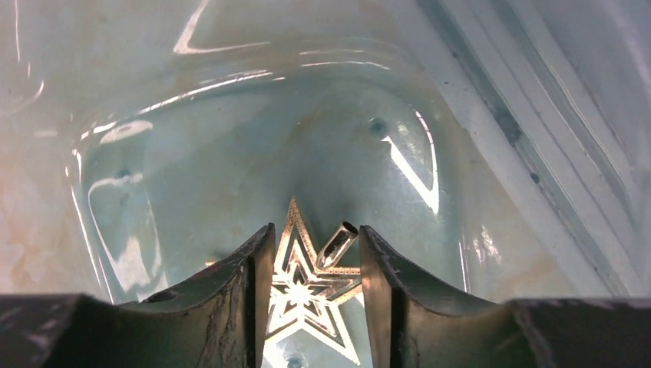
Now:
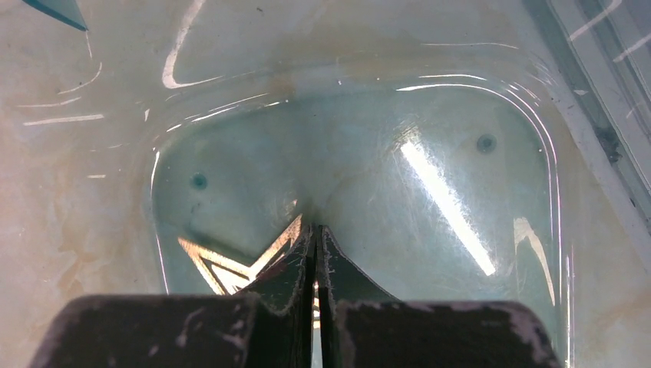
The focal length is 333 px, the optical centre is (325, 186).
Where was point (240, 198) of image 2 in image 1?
[163, 188]
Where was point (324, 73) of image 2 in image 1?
[224, 70]
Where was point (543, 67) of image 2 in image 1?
[422, 54]
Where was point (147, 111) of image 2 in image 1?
[71, 113]
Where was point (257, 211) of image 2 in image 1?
[179, 200]
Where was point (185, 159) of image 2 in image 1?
[110, 155]
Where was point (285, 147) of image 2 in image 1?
[197, 140]
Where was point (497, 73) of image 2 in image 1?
[381, 62]
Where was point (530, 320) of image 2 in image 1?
on the gripper
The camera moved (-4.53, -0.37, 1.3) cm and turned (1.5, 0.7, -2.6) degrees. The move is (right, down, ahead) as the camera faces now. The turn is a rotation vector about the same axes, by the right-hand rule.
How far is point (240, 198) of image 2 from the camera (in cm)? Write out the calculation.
Same point in image 1: (163, 188)
Lens distortion: small
Corrected for the turn = (163, 188) rotated by (-1.5, -0.7, 2.6) degrees = (158, 189)
Shift in x = 158 - 240 = -82 px
Pixels from centre = 158 - 325 = -167 px
Depth = (focal length * move right - pixels from centre * move ahead) / shift = (333 * (-4.53) - (-167) * 1.3) / (-82) = (-1508.49 - (-217.1)) / (-82) = -1291.39 / (-82) = 15.7 cm
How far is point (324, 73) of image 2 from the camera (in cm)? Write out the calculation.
Same point in image 1: (224, 70)
Lens distortion: small
Corrected for the turn = (224, 70) rotated by (-1.5, -0.7, 2.6) degrees = (226, 75)
Shift in x = 226 - 324 = -98 px
Pixels from centre = 226 - 325 = -99 px
Depth = (focal length * move right - pixels from centre * move ahead) / shift = (333 * (-4.53) - (-99) * 1.3) / (-98) = (-1508.49 - (-128.7)) / (-98) = -1379.79 / (-98) = 14.1 cm
